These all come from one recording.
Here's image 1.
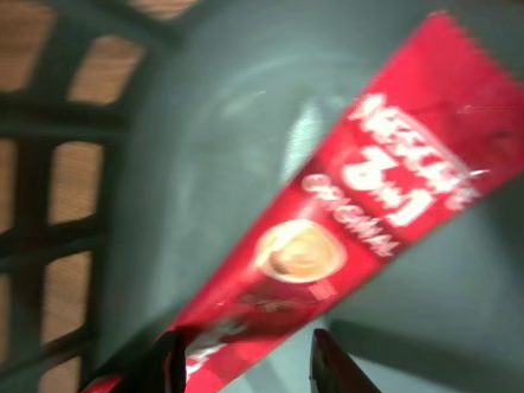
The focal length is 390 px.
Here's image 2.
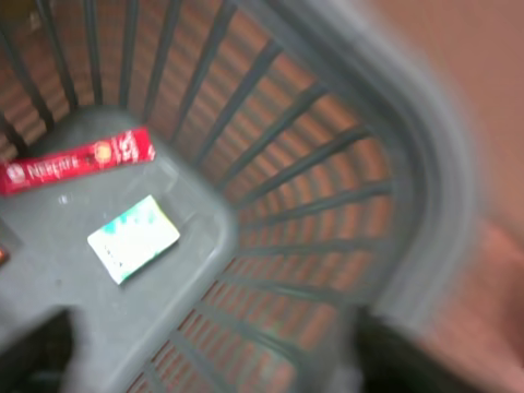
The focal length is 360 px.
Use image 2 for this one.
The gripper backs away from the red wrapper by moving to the right.
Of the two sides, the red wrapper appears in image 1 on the right.
